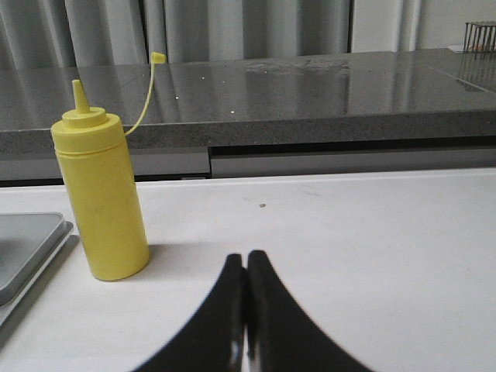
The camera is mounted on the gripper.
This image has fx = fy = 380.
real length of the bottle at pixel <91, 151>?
Around 19.0 centimetres, longest side.
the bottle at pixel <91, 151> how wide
Somewhere near 5.7 centimetres.
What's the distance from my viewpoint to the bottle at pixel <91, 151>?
31.5 centimetres or so.
